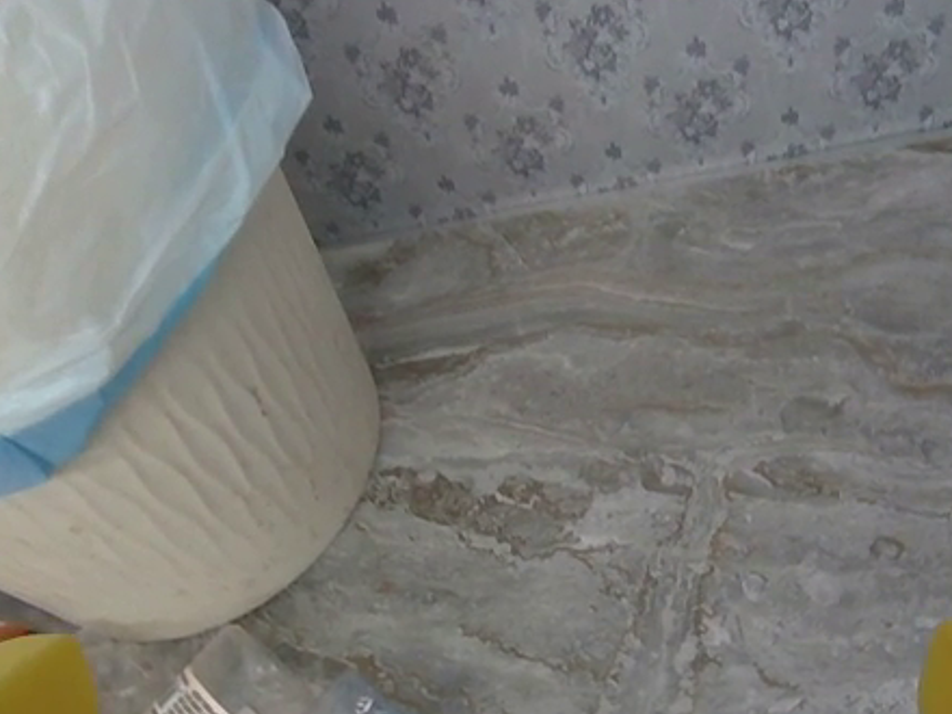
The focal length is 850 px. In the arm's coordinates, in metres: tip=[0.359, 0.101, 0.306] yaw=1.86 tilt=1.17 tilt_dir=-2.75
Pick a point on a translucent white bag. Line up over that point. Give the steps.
Translucent white bag: pixel (55, 89)
Where the gripper would land: below the picture
Gap right in the picture: about -0.119 m
Gap up in the picture: about 0.162 m
Picture right, in the arm's axes = (cos(yaw), sin(yaw)) = (cos(1.86), sin(1.86)) = (-0.285, 0.958)
Picture up, in the arm's axes = (-sin(yaw), cos(yaw)) = (-0.958, -0.285)
Move = gap right * picture right + gap up * picture up = -0.119 * (-0.285, 0.958) + 0.162 * (-0.958, -0.285) = (-0.121, -0.160) m
Goal = tip + move = (0.359, 0.101) + (-0.121, -0.160) = (0.238, -0.059) m
Length of the move = sqrt((-0.121)^2 + (-0.160)^2) = 0.201 m
Lined up already (within 0.02 m)? 0.201 >= 0.02, so no
